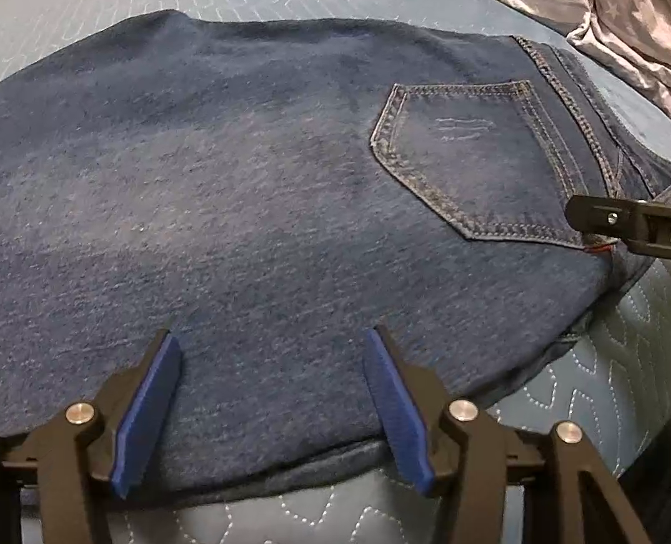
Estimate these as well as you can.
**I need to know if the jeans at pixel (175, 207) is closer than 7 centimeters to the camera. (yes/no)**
No.

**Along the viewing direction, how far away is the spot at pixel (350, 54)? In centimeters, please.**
21.7

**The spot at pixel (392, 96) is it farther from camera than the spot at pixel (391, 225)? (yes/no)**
Yes.

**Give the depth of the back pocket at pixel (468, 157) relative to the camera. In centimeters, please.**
19.2

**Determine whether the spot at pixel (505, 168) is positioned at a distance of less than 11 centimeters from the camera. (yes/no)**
No.

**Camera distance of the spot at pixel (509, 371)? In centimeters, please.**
14.4

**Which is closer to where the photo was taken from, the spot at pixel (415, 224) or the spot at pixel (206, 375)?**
spot at pixel (206, 375)

